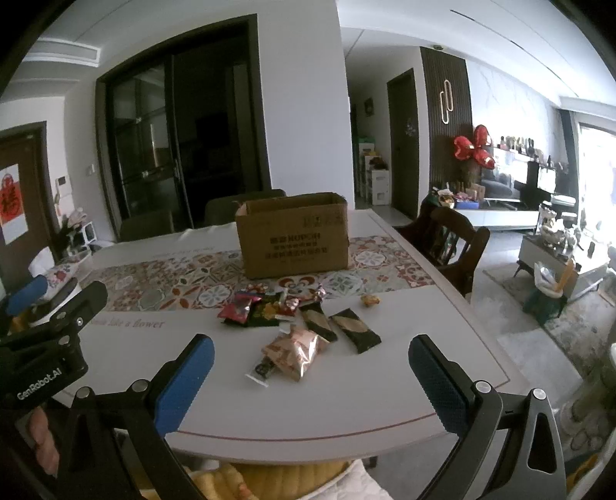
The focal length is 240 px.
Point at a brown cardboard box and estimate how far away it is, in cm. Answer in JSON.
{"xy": [293, 235], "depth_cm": 48.3}
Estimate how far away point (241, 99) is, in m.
1.413
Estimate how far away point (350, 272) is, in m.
0.526
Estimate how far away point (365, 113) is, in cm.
378.6
